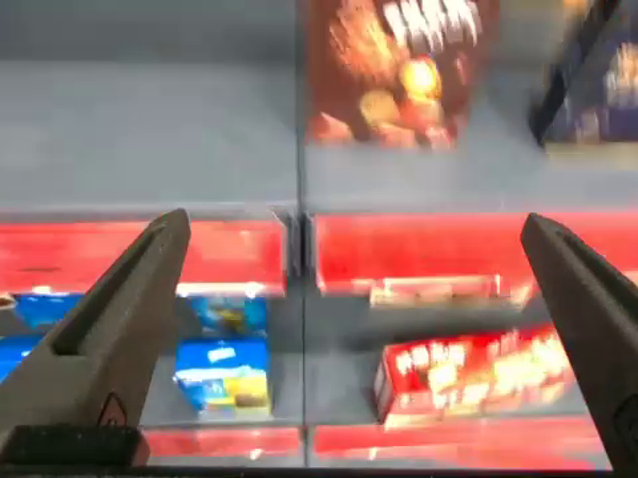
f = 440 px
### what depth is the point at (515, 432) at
About 59.0 centimetres.

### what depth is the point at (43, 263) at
About 23.9 centimetres.

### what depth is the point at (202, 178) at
About 24.9 centimetres.

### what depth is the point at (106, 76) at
About 30.6 centimetres.

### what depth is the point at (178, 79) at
About 30.4 centimetres.

